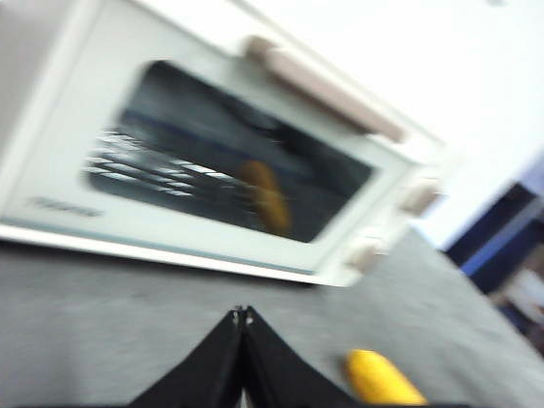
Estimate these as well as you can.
### what's the forward distance to the corn seen at 382,380 from the fingertips along the gripper's pointing direction
7.9 inches

### is the corn seen at 382,380 left of the jaws
Nope

